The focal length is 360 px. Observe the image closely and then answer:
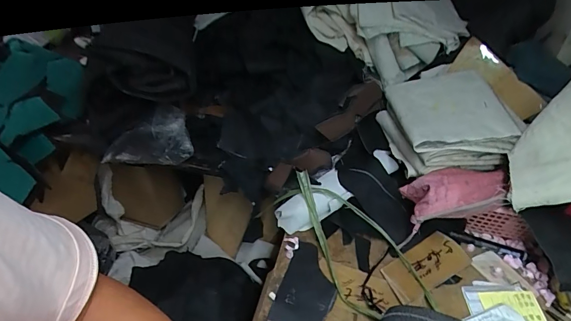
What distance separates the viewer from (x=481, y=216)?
59.3 centimetres

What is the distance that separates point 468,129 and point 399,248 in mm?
228

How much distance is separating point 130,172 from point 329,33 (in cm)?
63.7

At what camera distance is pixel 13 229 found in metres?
0.222

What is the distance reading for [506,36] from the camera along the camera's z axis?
694mm

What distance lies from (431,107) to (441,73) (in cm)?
13.8

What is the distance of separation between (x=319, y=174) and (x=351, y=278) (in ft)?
0.652

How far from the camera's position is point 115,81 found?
678 mm

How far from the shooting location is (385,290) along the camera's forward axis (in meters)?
0.547

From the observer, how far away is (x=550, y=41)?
694mm

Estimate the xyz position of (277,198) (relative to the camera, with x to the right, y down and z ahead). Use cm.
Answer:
(-1.6, 7.2, 68.3)

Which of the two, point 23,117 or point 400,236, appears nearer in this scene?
point 400,236

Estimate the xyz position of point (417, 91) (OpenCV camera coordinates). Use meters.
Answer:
(0.237, -0.124, 0.645)

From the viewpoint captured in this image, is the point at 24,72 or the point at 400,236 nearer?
the point at 400,236

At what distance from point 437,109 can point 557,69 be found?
271 millimetres

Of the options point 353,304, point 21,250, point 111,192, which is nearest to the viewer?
point 21,250

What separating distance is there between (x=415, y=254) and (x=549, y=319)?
0.199m

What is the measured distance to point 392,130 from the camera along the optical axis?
0.661 meters

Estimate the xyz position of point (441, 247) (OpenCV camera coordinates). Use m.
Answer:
(0.266, 0.148, 0.610)

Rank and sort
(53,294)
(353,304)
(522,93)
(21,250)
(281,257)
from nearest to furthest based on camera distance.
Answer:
(21,250)
(53,294)
(353,304)
(281,257)
(522,93)

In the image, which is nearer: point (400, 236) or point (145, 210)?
point (400, 236)

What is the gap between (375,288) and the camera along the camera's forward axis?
55.0cm

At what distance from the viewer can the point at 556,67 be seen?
676mm
